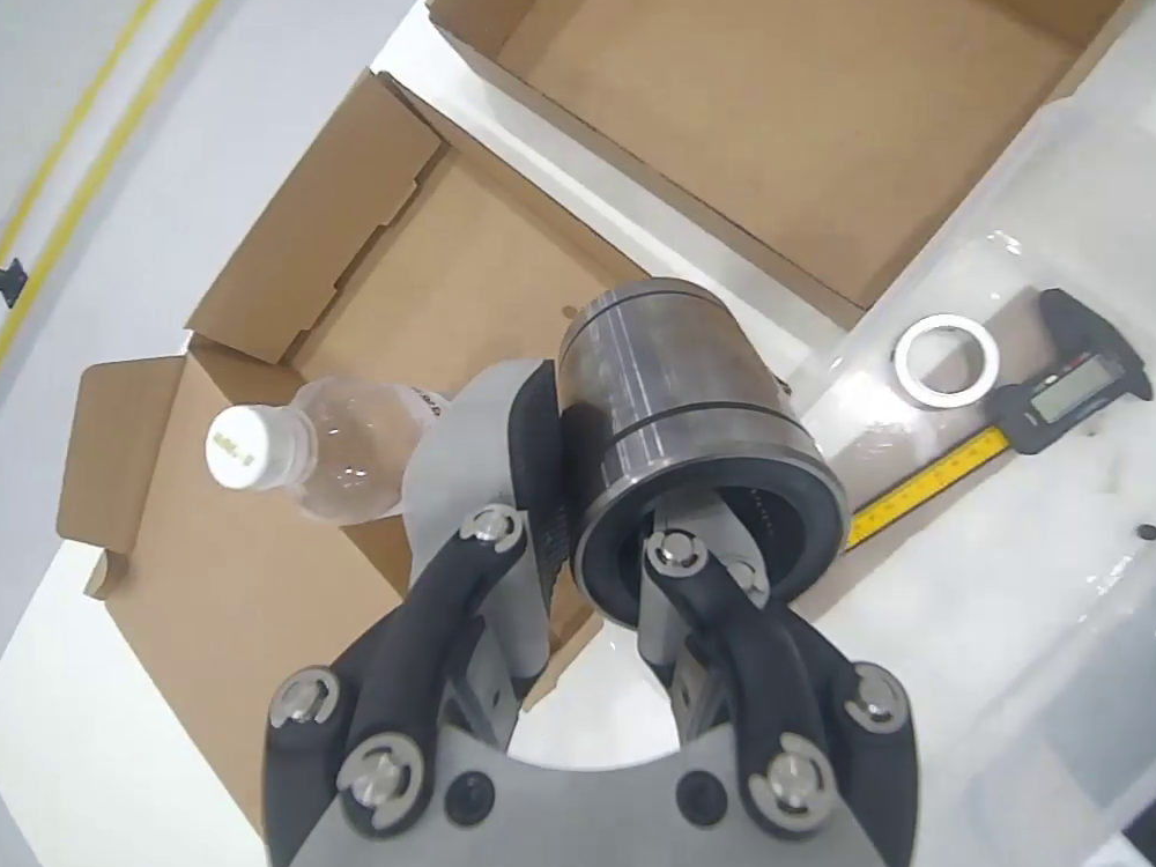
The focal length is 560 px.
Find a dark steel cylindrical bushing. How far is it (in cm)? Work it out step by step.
Pixel: (671, 401)
Edges: (566, 465), (800, 426)
Span in the image = sqrt((800 - 566)^2 + (465 - 426)^2) = 237 px
Real span: about 4.8 cm
Distance = focal length * real span / span in the image = 560 * 4.8 / 237 = 11.3 cm
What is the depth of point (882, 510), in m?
0.290
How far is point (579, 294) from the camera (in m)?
0.353
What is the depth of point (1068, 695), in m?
0.266
